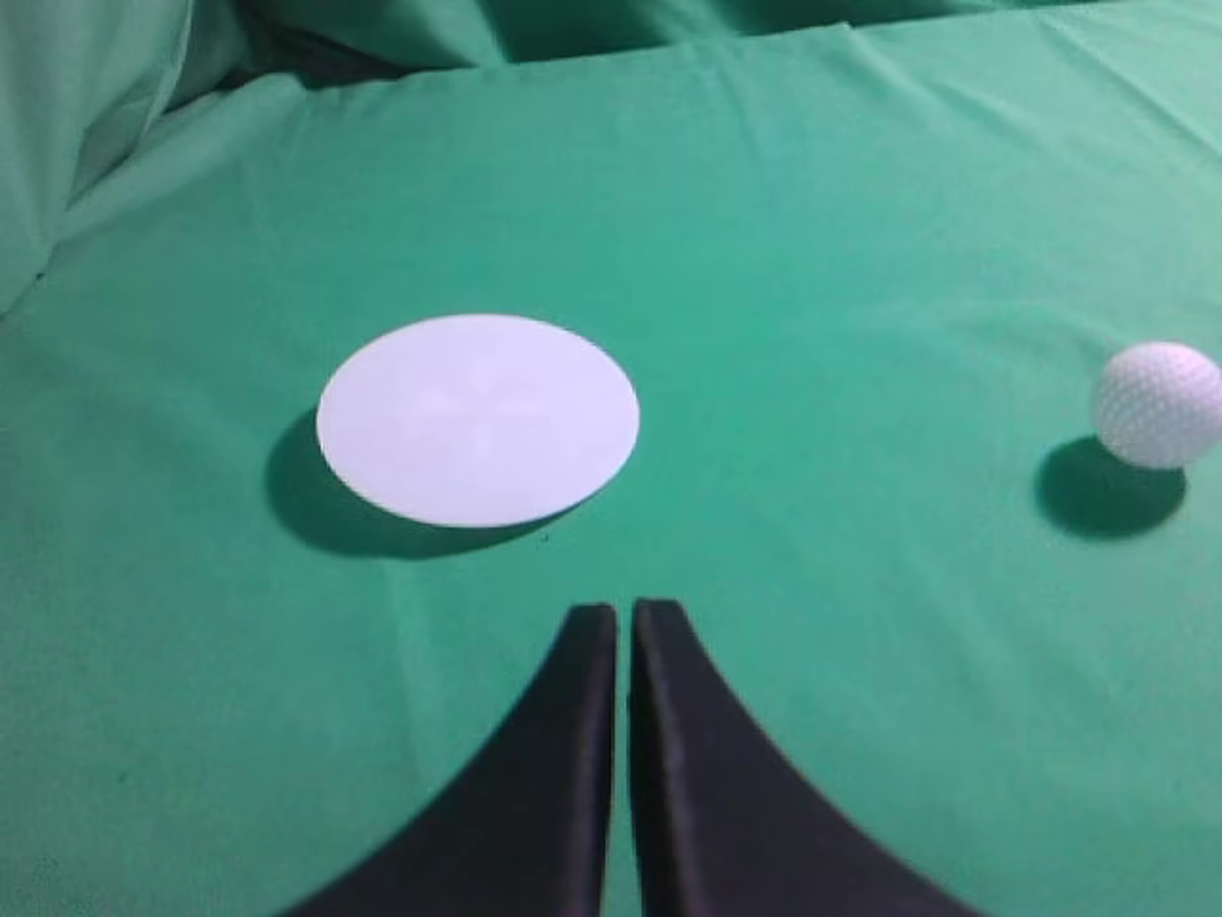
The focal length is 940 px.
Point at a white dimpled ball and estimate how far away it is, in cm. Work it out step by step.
Pixel: (1159, 390)
Opposite edges: (1157, 342), (1157, 469)
Apparent size = 469 - 342 = 127 px
Actual size ≈ 4.0 cm
Depth = focal length × actual size / apparent size = 940 × 4.0 / 127 = 29.6 cm
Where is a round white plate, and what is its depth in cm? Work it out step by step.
Pixel: (472, 421)
Opposite edges: (317, 421), (638, 421)
Apparent size = 638 - 317 = 321 px
Actual size ≈ 11.9 cm
Depth = focal length × actual size / apparent size = 940 × 11.9 / 321 = 34.8 cm
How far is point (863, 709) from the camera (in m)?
0.26
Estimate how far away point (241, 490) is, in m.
0.34
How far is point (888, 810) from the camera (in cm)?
23.5
